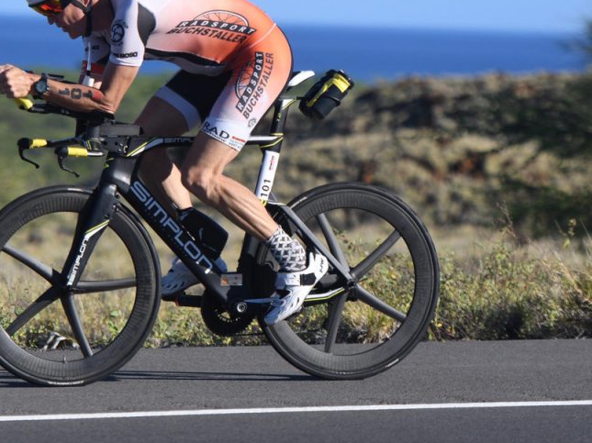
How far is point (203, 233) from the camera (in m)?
12.648
